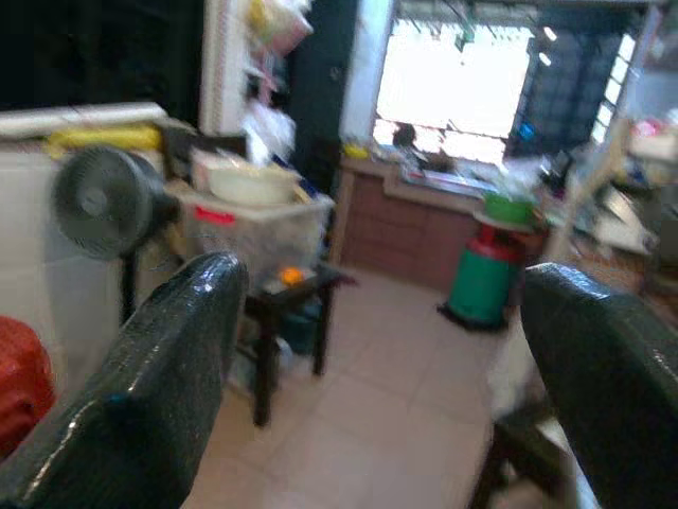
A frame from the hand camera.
What's the distance to point (576, 290) from the camera position?
a. 5.3cm b. 8.1cm
-> b.
Quick one: point (236, 56) or point (172, 353), which is farther out from the camera?
a. point (236, 56) b. point (172, 353)
-> a.
Point (96, 141) or point (627, 418), which one's closer?
a. point (96, 141) b. point (627, 418)
-> b.
Distance of point (607, 276) from the lens?
a. 100.9cm b. 48.9cm c. 34.0cm d. 70.2cm
-> a.
Measure how far point (607, 276) and point (257, 33) are from each other.
a. 130.3cm b. 613.5cm c. 282.7cm d. 60.0cm
-> a.
